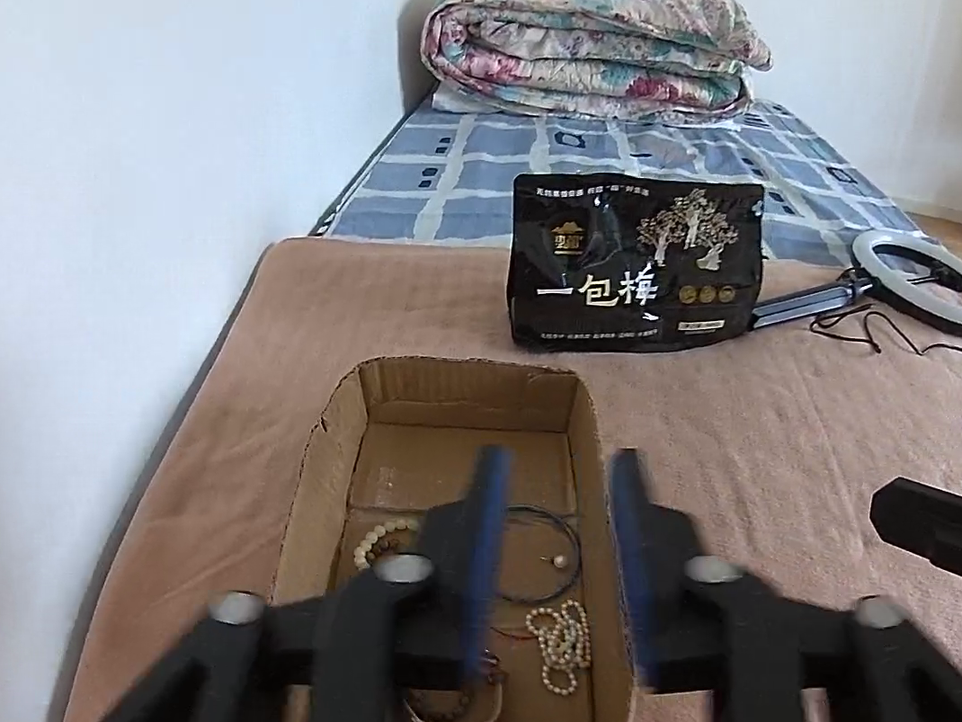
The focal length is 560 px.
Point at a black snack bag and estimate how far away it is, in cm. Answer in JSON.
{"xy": [636, 264], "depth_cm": 48.6}
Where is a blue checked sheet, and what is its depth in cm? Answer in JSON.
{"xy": [464, 179], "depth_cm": 83.0}
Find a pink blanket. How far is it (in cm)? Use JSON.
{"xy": [779, 440], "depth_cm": 42.6}
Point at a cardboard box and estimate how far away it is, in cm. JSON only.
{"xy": [325, 476], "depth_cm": 31.9}
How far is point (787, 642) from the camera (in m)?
0.059
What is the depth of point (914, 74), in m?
1.464
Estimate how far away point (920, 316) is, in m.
0.585
